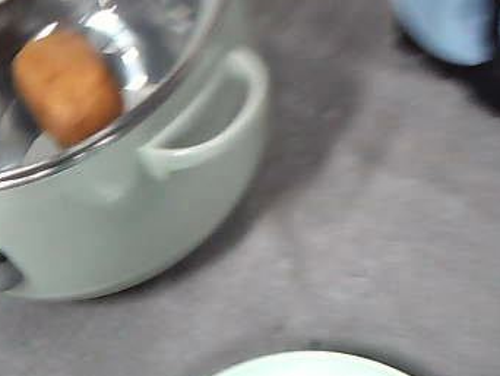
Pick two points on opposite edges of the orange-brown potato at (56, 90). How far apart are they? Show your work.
Physical span ≈ 5.4 cm
Opposite edges: (28, 107), (104, 62)
Span in the image = √((104 - 28)² + (107 - 62)²) = 88 px
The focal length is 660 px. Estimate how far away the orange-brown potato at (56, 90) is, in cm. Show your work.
Depth = focal length · physical span / span in the image = 660 · 5.4 / 88 = 40.5 cm
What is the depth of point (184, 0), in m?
0.39
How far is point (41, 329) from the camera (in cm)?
42.8
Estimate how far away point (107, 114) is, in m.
0.40
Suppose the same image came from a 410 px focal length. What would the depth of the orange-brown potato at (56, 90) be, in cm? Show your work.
Depth = focal length · physical span / span in the image = 410 · 5.4 / 88 = 25.2 cm
